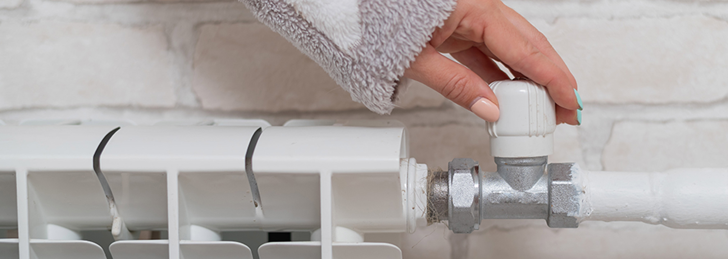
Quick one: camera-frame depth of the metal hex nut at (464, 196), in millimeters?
288

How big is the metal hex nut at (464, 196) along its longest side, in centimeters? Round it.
4

